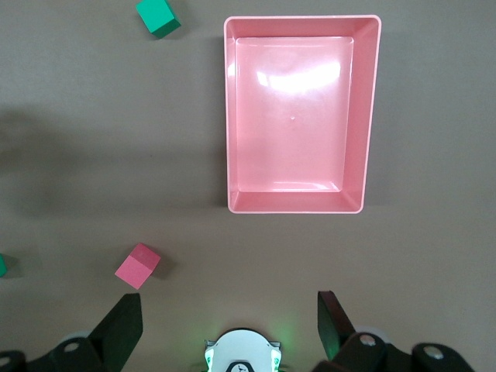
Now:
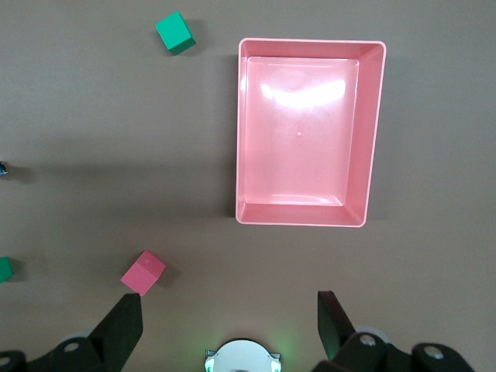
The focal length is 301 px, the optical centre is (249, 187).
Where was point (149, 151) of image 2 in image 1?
[137, 141]
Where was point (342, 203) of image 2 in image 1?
[339, 189]
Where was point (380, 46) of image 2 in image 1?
[375, 20]
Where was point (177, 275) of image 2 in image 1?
[172, 267]
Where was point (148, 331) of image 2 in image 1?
[146, 323]
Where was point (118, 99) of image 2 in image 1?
[102, 88]
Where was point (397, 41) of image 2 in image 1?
[394, 15]
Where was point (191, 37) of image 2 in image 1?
[175, 19]
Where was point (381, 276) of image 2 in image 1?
[381, 262]
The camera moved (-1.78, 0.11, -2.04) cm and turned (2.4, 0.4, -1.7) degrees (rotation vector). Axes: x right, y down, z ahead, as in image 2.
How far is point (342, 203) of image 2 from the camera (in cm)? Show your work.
In image 1: (339, 189)
Lens distortion: small
Without the rotation = (339, 189) rotated by (-2.4, -0.4, 1.7) degrees = (337, 204)
Disparity in x = 337 - 342 = -5 px, too small to triangulate
Estimated depth ≈ 64.6 cm
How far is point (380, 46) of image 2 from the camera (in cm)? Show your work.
In image 1: (375, 20)
Lens distortion: small
Without the rotation = (375, 20) rotated by (-2.4, -0.4, 1.7) degrees = (374, 40)
Disparity in x = 374 - 380 = -6 px, too small to triangulate
Estimated depth ≈ 48.7 cm
